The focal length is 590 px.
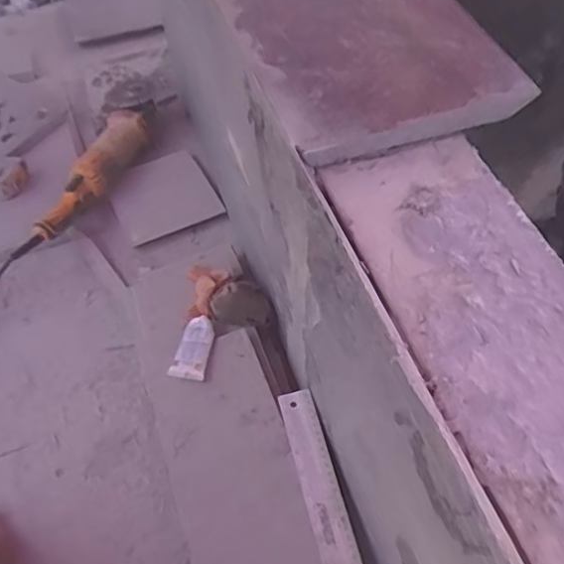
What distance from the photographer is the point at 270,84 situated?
54.2 centimetres

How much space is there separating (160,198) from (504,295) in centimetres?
81.6

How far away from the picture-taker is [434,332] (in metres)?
0.402

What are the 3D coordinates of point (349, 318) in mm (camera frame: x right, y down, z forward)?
(51, 28, 456)

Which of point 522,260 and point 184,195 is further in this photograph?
point 184,195

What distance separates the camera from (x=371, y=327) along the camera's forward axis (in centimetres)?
40.9

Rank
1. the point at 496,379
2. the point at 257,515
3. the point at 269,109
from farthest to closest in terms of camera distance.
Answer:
the point at 257,515 → the point at 269,109 → the point at 496,379

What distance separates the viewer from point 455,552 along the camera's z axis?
0.374 metres

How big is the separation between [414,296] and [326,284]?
91 mm

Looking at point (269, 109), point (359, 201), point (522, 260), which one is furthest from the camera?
point (269, 109)

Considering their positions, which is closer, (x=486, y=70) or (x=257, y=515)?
(x=486, y=70)

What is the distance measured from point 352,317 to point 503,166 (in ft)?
4.447

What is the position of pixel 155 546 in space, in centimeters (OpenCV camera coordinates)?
(-15.5, 32.4, 69.9)

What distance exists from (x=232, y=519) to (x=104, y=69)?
960mm

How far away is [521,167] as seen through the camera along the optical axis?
164.6 cm

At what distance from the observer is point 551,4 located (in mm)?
1206

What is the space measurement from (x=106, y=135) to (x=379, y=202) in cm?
73.8

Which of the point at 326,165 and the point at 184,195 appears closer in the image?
the point at 326,165

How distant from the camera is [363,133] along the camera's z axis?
495mm

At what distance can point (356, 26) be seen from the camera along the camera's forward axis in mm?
591

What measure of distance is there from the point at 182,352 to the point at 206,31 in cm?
54.8

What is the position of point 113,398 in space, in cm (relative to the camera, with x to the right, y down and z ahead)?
(-23.8, 16.5, 82.1)

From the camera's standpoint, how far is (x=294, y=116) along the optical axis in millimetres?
502
